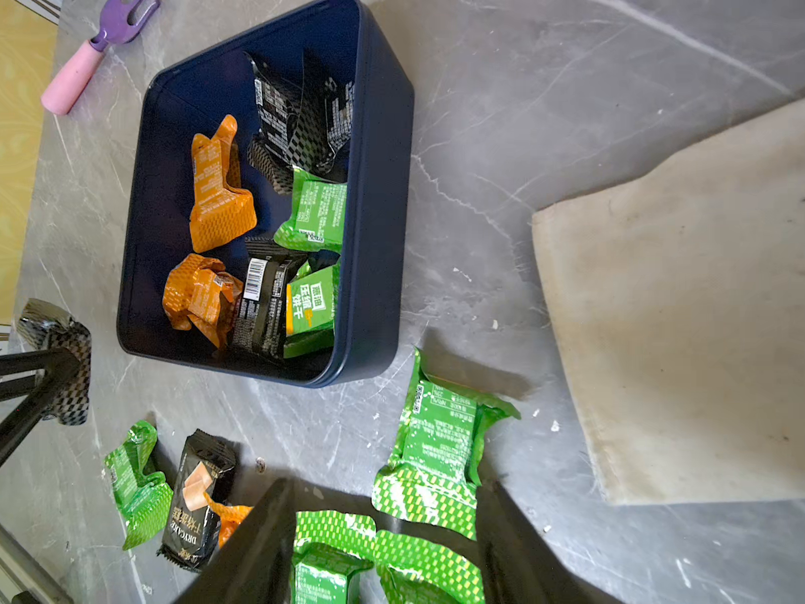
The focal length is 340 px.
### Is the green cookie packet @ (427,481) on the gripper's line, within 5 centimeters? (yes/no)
no

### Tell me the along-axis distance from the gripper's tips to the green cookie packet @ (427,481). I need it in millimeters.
around 57 millimeters

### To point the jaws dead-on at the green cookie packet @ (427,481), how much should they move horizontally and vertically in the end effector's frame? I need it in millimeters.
right by 25 millimeters; down by 68 millimeters

